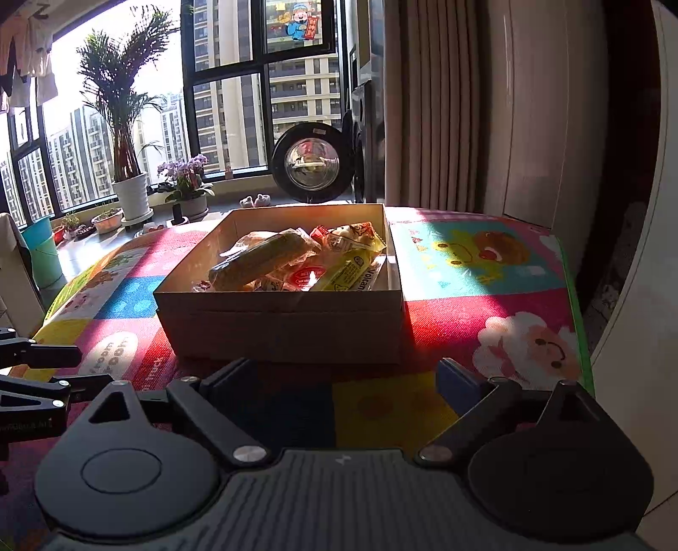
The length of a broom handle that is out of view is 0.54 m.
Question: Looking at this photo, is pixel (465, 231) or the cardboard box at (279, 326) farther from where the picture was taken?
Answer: Pixel (465, 231)

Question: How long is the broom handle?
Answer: 0.54 m

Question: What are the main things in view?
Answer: There is an open box of wrapped items on a colorful patterned mat, with potted plants, a curtain, large windows and black gripper parts around it.

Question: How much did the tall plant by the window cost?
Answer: I can't tell the plant's price from the photo.

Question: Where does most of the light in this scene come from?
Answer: Daylight through the windows

